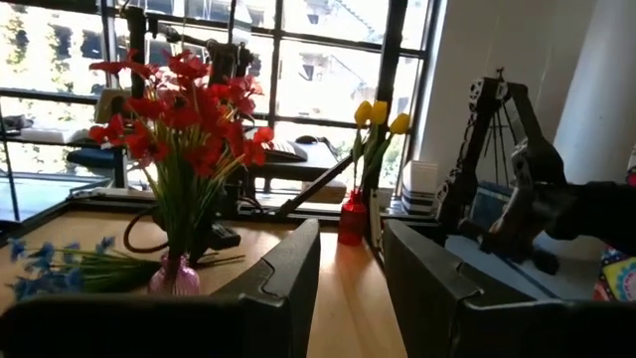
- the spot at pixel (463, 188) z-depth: 0.844 metres
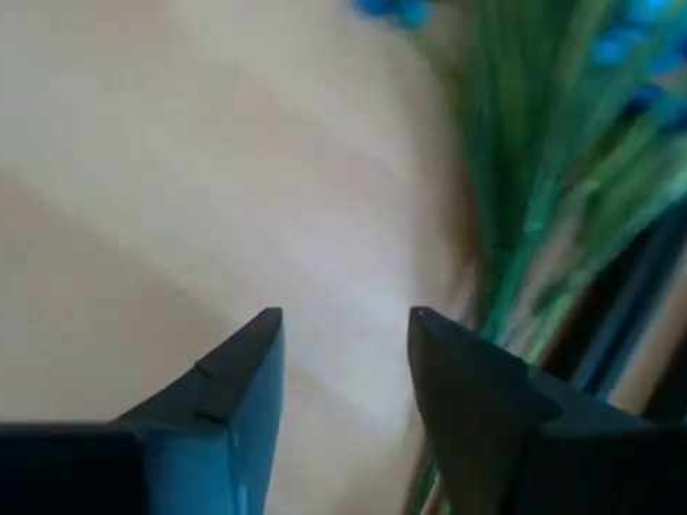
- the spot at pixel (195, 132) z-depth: 0.196 metres
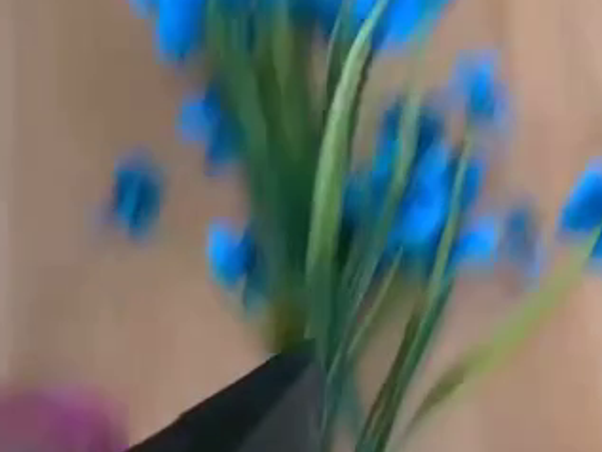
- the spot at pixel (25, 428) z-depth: 0.272 metres
